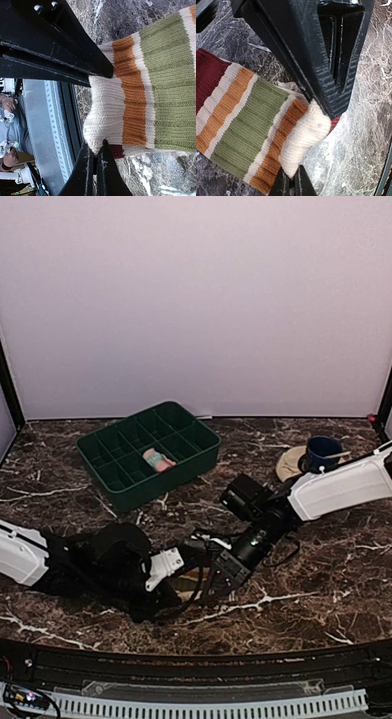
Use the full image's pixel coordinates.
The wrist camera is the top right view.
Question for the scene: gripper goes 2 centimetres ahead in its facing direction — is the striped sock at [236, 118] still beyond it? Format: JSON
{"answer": true}
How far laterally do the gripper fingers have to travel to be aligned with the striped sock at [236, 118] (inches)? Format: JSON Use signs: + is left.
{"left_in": 1.8}
